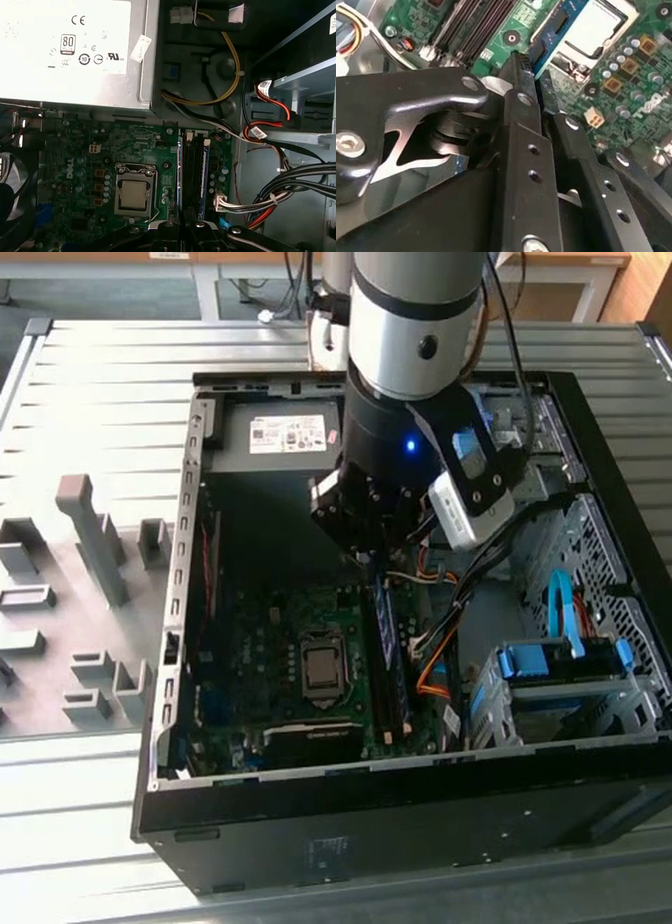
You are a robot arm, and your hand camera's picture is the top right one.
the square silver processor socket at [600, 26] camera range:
9.5 inches
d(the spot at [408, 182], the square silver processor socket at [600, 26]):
8.1 inches
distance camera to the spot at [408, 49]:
9.9 inches
